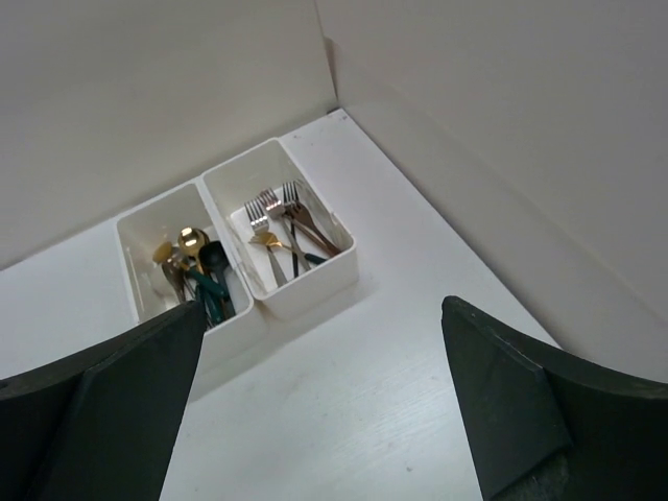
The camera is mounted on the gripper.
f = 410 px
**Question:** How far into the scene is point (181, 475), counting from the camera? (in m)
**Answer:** ~0.473m

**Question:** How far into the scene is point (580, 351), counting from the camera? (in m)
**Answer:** ~0.455m

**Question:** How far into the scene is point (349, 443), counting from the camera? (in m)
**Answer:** ~0.459m

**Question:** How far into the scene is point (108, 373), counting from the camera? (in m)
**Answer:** ~0.087m

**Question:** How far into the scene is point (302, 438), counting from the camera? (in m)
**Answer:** ~0.472m

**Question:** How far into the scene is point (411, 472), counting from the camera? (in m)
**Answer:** ~0.431m

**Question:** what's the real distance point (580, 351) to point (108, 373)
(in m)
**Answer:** ~0.496m

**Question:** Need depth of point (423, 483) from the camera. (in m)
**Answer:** ~0.423m

